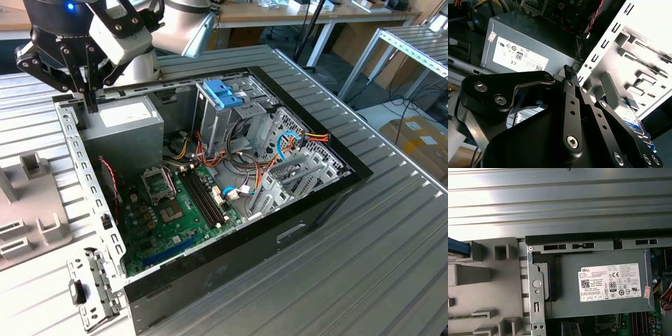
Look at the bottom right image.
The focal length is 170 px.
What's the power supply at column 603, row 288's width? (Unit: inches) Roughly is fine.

3

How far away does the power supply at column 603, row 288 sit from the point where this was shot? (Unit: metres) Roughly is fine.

0.22

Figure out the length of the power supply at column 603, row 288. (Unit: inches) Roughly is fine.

5

